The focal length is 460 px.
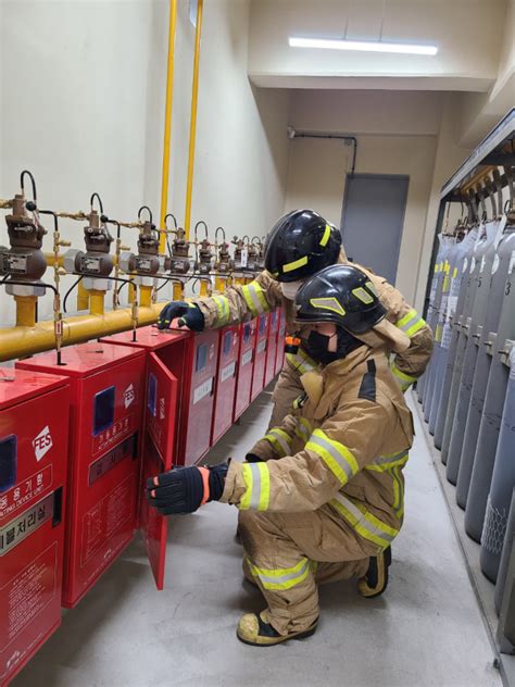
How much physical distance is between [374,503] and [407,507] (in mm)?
1072

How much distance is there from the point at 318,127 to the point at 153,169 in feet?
14.5

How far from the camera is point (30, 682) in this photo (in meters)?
1.26

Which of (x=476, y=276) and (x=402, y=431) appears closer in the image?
(x=402, y=431)

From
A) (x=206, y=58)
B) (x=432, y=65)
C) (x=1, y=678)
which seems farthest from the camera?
(x=432, y=65)

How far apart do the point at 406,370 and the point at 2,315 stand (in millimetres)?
1660

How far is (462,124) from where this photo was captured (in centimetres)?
544

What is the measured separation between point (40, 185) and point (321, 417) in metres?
1.34

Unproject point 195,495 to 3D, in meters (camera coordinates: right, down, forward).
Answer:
(-0.16, 0.39, 1.20)

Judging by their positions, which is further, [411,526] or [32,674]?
[411,526]

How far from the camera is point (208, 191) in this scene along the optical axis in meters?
3.42

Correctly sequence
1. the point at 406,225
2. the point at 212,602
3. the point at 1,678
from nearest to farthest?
1. the point at 1,678
2. the point at 212,602
3. the point at 406,225

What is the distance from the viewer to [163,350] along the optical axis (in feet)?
6.11

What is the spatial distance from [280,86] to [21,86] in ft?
11.5

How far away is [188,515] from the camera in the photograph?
7.04ft

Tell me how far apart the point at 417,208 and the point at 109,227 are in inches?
196

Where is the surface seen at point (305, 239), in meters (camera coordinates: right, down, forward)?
(0.19, -0.40, 1.78)

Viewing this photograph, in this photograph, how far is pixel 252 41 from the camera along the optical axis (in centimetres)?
432

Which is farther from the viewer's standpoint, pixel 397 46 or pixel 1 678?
pixel 397 46

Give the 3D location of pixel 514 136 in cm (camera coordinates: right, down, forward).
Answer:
(118, -95, 213)

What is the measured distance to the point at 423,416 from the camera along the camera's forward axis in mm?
3949

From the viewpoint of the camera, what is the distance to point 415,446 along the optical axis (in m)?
3.31

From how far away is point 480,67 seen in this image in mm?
4043
